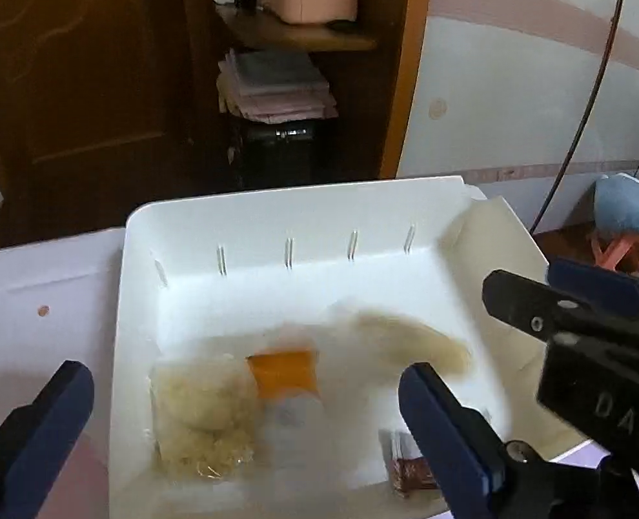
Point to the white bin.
(142, 324)
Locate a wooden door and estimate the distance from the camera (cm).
(63, 13), 85.5 centimetres
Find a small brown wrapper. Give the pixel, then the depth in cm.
(405, 468), 24.5 centimetres
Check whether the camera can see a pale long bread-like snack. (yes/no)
Yes
